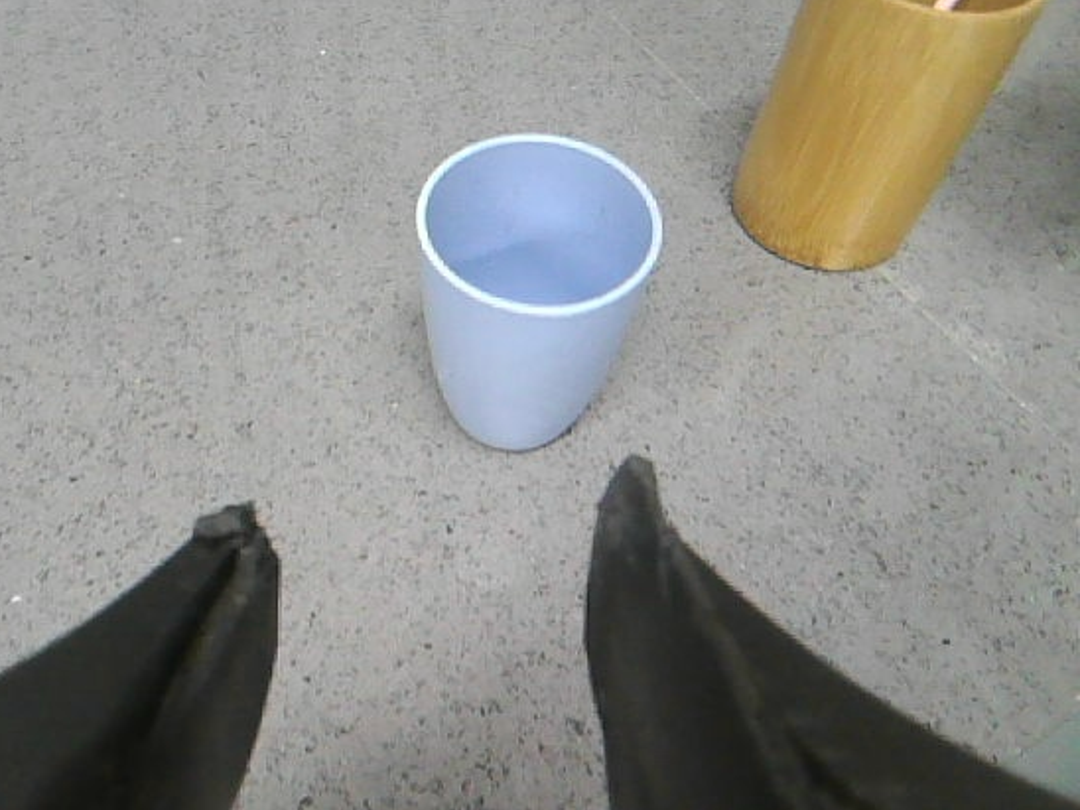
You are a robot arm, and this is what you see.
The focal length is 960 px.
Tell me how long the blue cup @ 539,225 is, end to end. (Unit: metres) About 0.111 m.
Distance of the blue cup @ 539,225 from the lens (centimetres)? About 35.4 cm.
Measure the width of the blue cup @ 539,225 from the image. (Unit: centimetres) About 7.0 cm.
